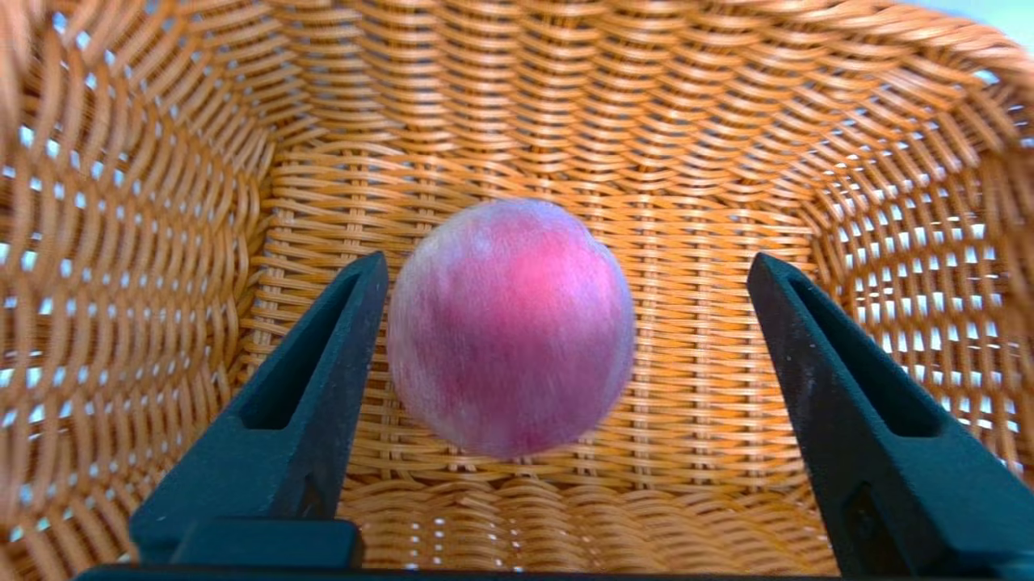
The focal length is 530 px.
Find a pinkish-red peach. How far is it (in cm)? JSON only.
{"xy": [510, 327], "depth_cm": 12.4}
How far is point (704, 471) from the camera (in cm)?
20.1
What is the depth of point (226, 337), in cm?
17.7
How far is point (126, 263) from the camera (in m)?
0.138
